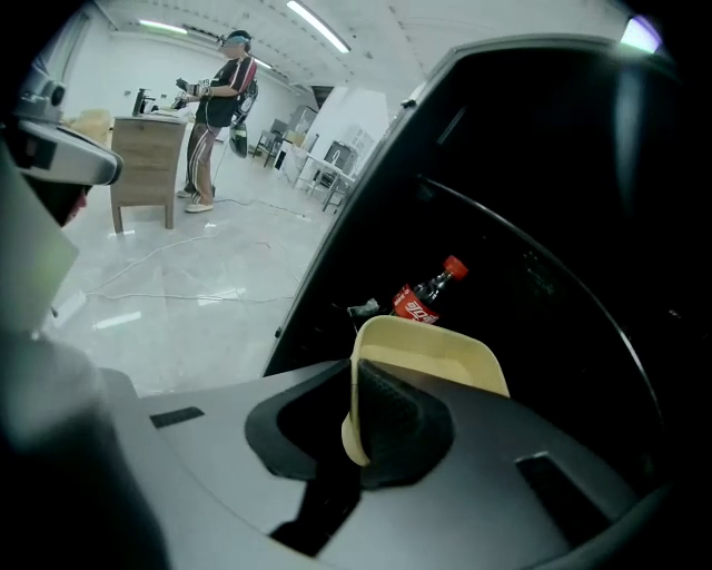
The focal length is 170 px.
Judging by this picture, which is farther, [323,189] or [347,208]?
[323,189]

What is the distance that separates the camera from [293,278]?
124.7 cm

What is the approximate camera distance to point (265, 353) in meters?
0.747

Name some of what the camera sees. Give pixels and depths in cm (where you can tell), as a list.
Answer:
- bottle (427,294): 18.1 cm
- yellow container (436,355): 14.4 cm
- fridge (534,167)

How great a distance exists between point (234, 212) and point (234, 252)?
67.6cm

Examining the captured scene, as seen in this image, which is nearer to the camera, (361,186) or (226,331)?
(361,186)

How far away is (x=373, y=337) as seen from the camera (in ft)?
0.442

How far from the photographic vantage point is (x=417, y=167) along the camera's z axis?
0.141 meters

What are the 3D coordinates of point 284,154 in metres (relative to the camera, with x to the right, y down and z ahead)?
(-1.470, -2.594, 2.782)

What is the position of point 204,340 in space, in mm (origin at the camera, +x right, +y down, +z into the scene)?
(-710, 270, 603)

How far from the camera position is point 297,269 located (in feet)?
4.439

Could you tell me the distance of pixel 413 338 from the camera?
13.9 cm

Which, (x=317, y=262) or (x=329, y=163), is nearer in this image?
(x=317, y=262)

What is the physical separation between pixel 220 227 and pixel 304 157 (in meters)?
2.639

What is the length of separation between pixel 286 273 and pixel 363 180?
4.040 ft

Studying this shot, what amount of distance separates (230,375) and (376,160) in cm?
88.8

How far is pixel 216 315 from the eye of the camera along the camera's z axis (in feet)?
2.359

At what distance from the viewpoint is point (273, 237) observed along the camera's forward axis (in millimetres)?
1486
